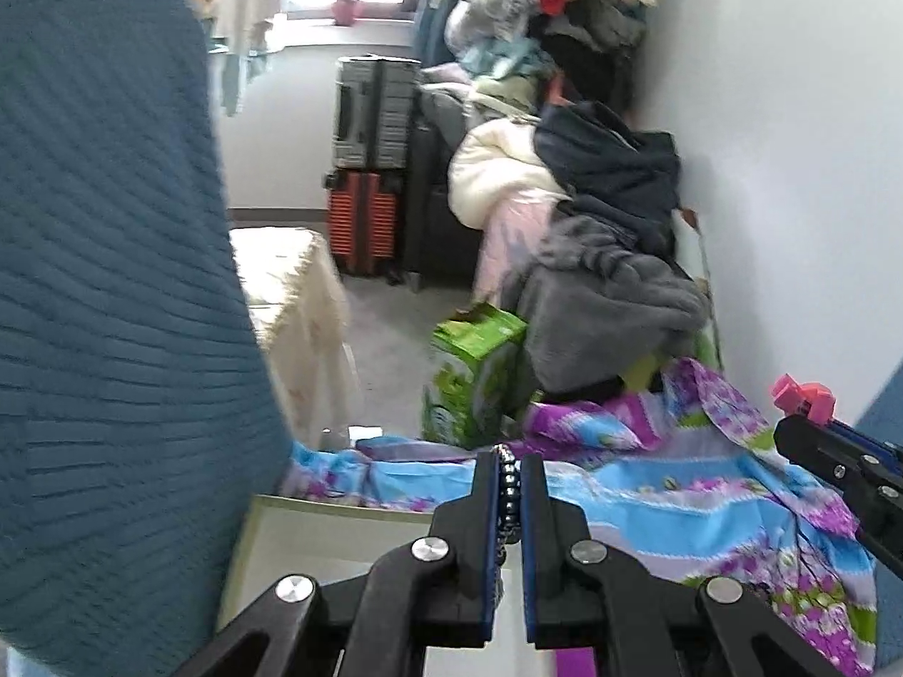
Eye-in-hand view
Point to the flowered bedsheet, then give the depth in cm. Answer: (x=691, y=511), 50.1 cm
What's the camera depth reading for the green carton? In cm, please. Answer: Maybe 81.5 cm.
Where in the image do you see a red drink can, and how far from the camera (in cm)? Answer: I can't answer that: there isn't a red drink can in the photo.
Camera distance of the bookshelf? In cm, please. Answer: This image doesn't seem to have a bookshelf in it.
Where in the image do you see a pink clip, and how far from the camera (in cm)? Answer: (x=805, y=399), 14.8 cm
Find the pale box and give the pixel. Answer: (x=320, y=533)
